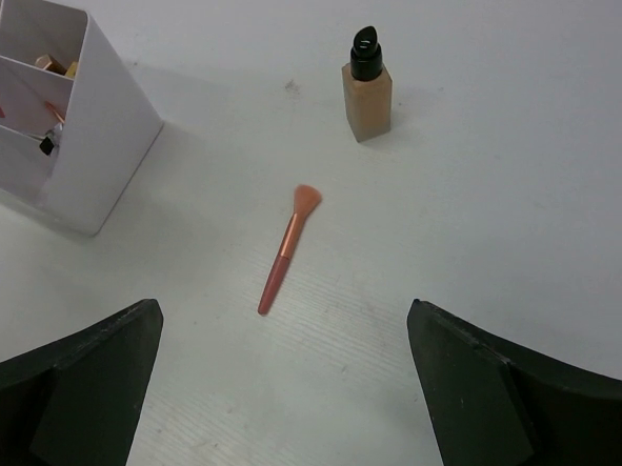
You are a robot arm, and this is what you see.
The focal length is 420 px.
**Question:** Does hugging the left side of the frame give less or more clearance from the white organizer box located at <76, 184> than hugging the right side?
**Answer:** less

**Question:** Reading the photo as a north-up map, which of the brush located at <307, 197> or the bottle located at <367, 83> would you reach first when walking in from its southern edge?
**Answer:** the brush

